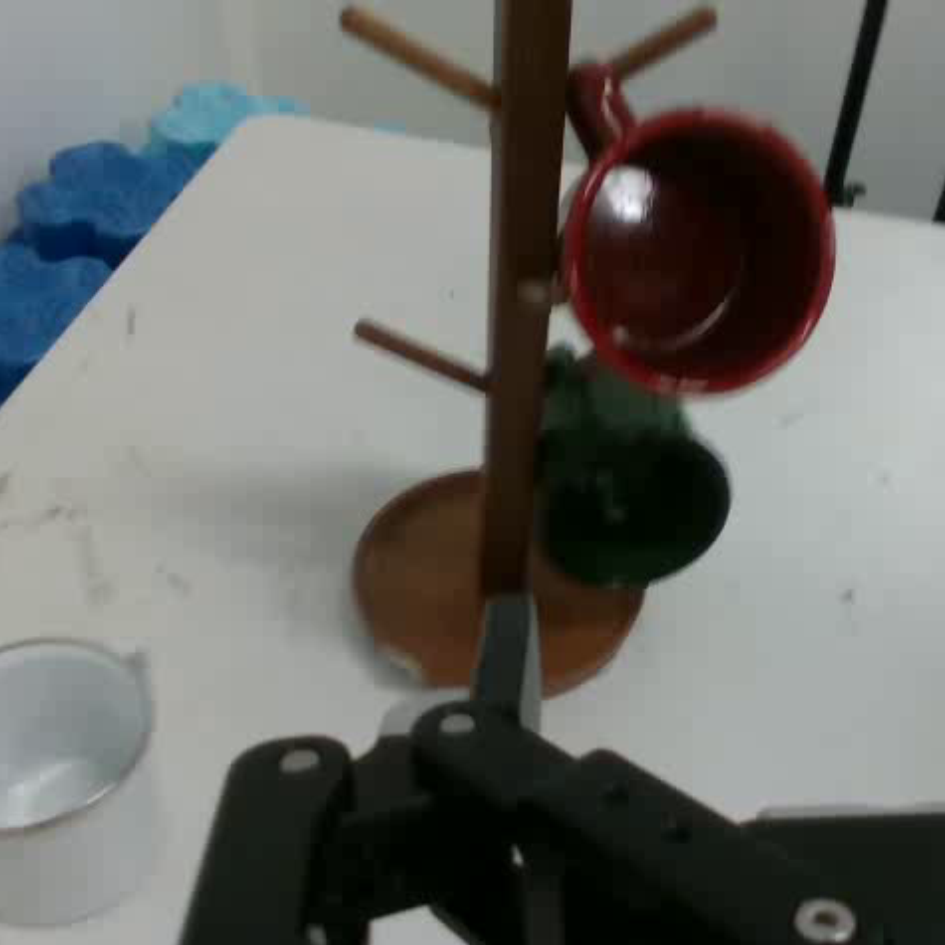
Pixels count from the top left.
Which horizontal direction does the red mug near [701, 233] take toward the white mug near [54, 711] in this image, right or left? left
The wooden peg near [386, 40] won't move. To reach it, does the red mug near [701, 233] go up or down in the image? up
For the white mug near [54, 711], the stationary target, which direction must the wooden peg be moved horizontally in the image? left
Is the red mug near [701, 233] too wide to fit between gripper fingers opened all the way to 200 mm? no
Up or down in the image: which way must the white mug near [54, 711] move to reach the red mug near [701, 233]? up
